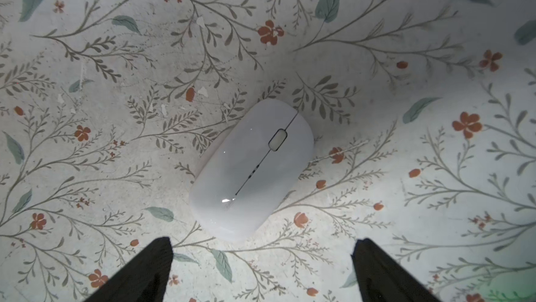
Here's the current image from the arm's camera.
Project the fingertip-to-glossy white oval mouse @ (254, 167) vector onto the approach axis: how long is it? I need it in cm. Digits only.
5.4
Relative to the gripper's current aim, how far over and up or down is the glossy white oval mouse @ (254, 167)? I need it in cm.
left 0.9, then up 0.5
